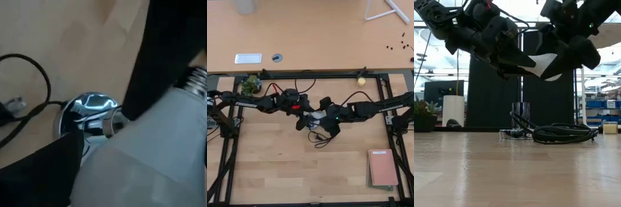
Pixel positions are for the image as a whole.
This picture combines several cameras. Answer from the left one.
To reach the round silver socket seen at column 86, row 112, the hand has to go left.
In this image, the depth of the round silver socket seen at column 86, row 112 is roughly 25 centimetres.
